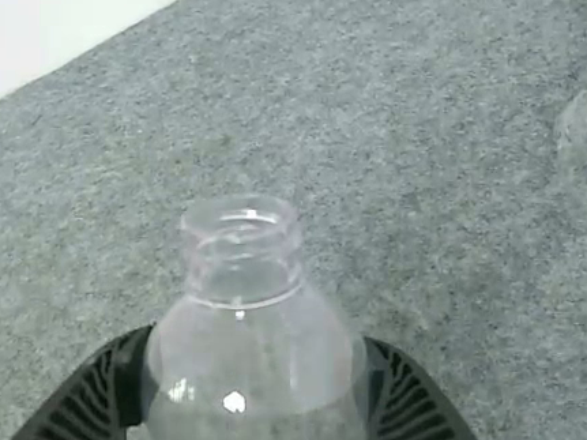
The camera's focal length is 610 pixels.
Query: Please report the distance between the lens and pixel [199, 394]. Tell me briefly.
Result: Depth: 4.4 inches.
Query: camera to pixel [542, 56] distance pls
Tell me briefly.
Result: 12.9 inches, roughly.
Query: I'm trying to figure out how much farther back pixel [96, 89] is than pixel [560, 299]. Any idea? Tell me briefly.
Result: The gap is 5.7 inches.
